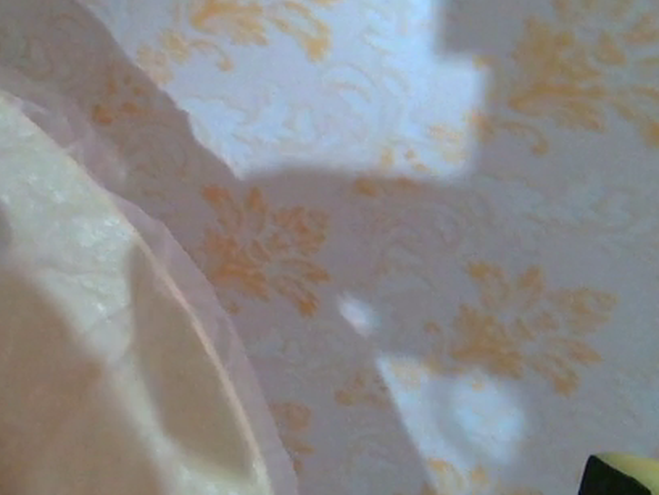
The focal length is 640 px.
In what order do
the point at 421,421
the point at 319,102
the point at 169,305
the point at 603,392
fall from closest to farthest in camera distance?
the point at 169,305 → the point at 319,102 → the point at 603,392 → the point at 421,421

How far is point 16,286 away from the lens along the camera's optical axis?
0.560ft

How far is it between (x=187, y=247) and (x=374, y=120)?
3.40 inches

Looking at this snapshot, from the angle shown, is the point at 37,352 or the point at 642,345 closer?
the point at 37,352

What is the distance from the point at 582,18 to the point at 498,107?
0.030 meters

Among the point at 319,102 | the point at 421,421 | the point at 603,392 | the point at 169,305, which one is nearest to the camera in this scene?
the point at 169,305

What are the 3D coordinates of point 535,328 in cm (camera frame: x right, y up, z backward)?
(6.8, -2.7, -21.8)

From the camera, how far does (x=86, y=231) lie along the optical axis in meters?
0.158

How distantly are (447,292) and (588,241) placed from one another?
4.6cm

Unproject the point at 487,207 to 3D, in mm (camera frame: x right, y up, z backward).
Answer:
(48, 12, -200)

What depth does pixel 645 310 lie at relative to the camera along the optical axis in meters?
0.205

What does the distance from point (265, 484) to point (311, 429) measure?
114mm

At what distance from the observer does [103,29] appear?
196mm

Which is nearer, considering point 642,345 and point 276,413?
point 642,345

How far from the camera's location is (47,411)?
0.183 meters

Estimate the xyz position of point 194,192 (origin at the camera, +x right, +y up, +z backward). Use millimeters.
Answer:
(-48, 19, -220)

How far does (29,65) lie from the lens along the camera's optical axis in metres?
0.209

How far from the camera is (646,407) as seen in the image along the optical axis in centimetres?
22.4

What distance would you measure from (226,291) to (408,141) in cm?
9.2

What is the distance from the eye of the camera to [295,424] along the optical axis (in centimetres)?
27.0

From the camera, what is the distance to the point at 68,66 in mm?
206
